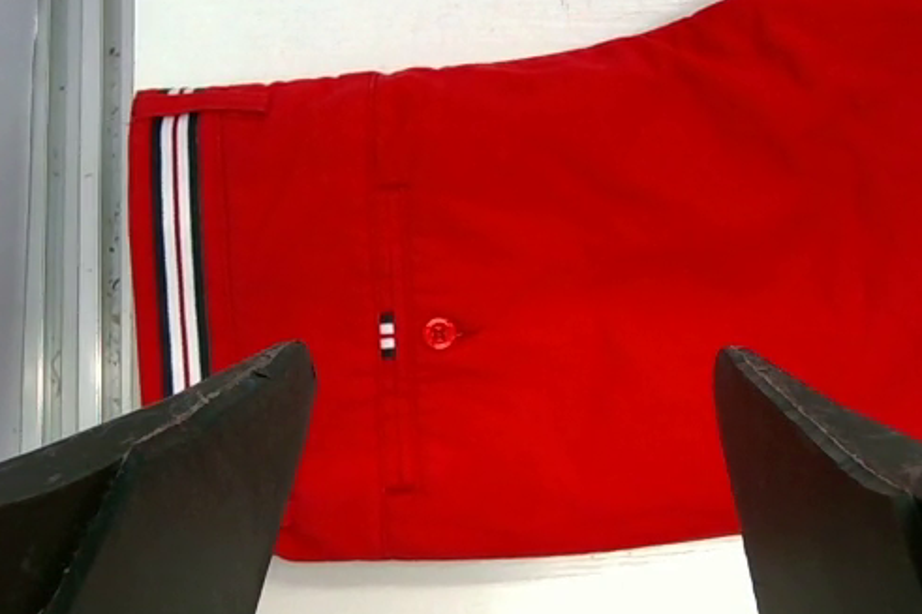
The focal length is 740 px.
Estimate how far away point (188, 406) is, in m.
0.108
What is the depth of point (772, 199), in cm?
37.2
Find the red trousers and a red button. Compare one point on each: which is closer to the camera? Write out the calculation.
Red trousers: at (836, 175), depth ≈ 37.9 cm
Red button: at (440, 331), depth ≈ 33.3 cm
Comparison: 33.3 < 37.9
Answer: red button
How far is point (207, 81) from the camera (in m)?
0.359
